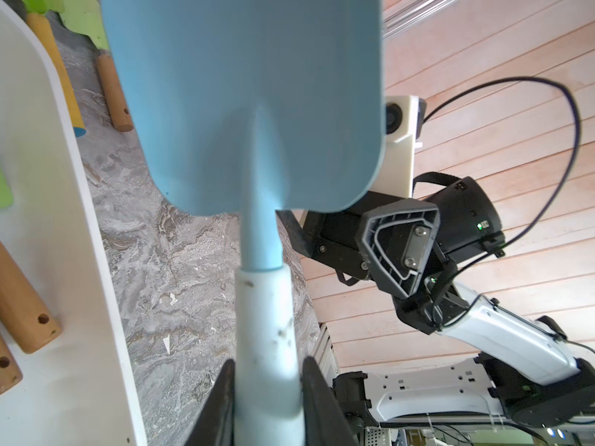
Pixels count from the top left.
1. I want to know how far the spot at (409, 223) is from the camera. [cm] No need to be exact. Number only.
19
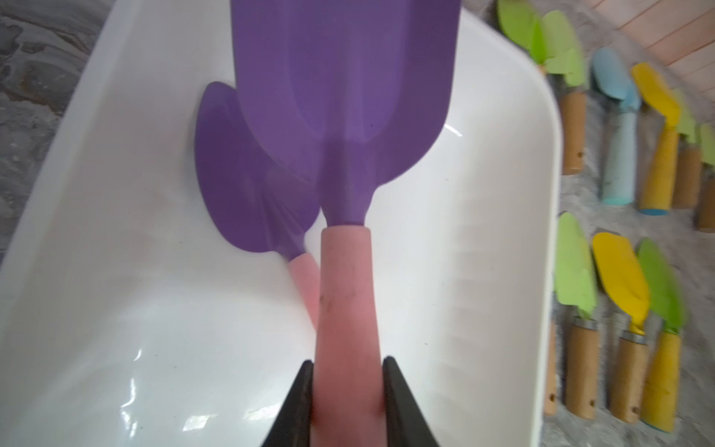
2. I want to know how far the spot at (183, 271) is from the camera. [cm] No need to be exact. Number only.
15
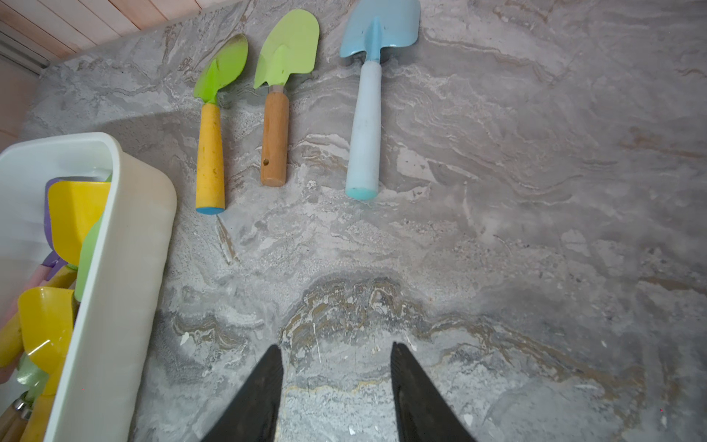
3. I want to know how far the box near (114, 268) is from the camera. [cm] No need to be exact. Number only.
20
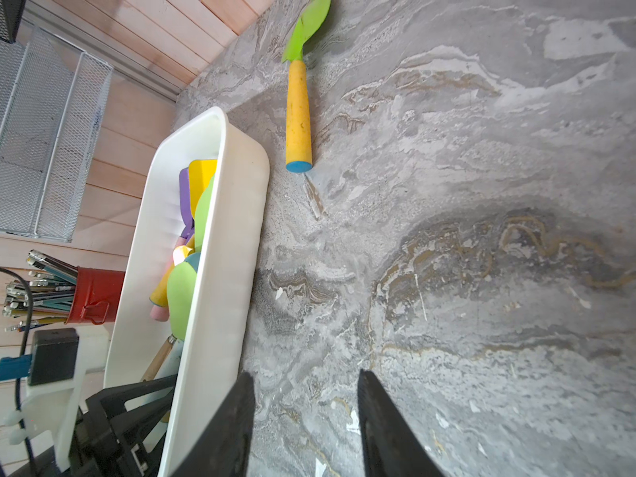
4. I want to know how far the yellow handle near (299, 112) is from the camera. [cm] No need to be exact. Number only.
25
